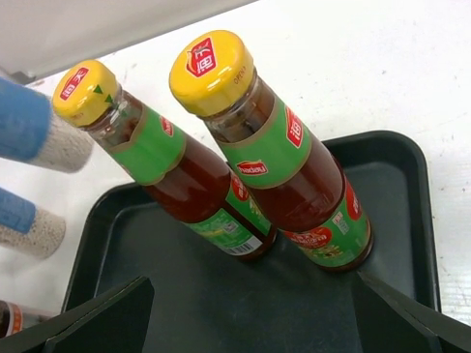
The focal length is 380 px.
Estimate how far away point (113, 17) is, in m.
0.574
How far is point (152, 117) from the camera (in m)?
0.203
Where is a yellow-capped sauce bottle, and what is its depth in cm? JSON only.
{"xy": [299, 187], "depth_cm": 19.0}
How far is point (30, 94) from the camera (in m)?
0.287
